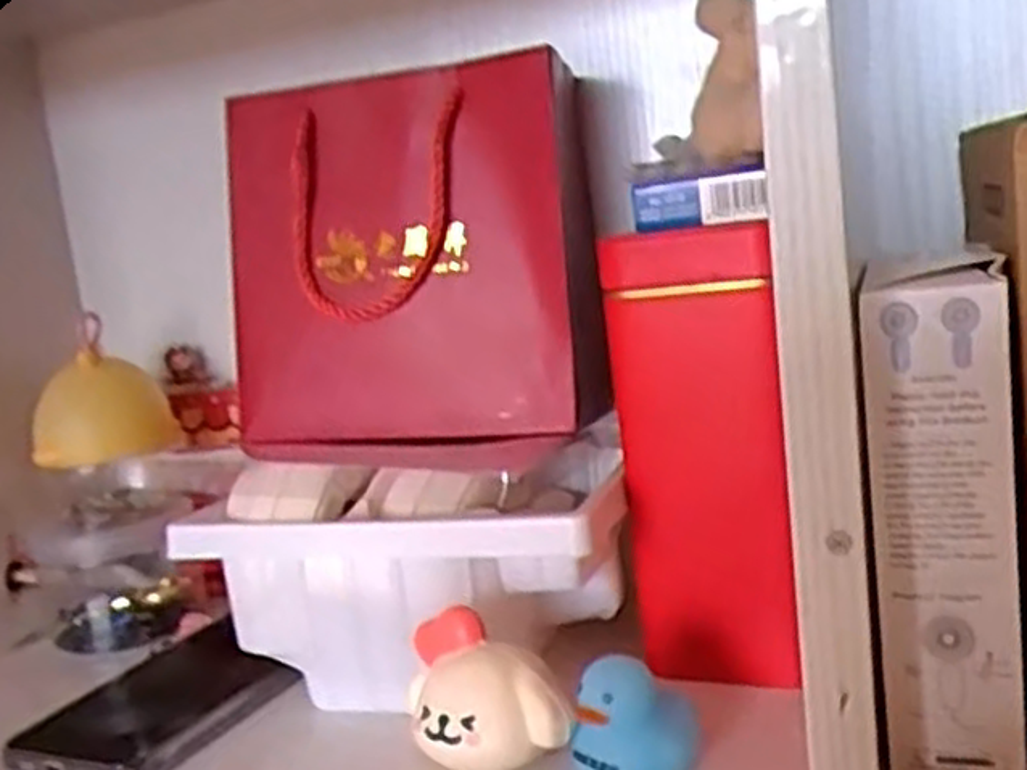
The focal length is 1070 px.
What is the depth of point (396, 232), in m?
0.454
